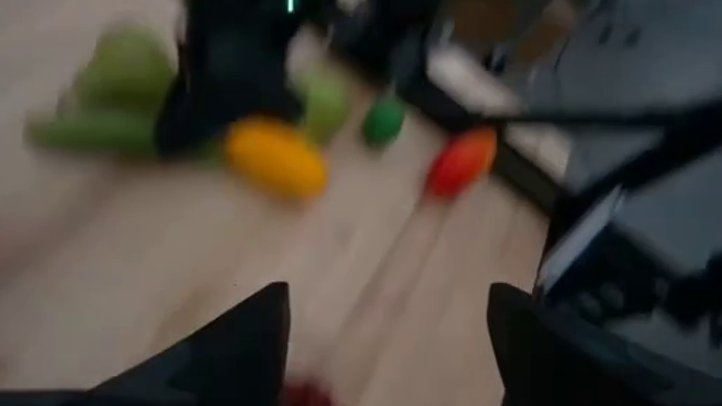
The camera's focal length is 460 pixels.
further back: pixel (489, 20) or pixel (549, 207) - Pixel (489, 20).
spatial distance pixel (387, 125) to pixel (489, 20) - 1974mm.
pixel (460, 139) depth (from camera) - 614mm.
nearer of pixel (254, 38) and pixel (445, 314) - Pixel (254, 38).
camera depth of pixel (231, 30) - 280mm.
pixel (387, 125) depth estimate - 570mm.
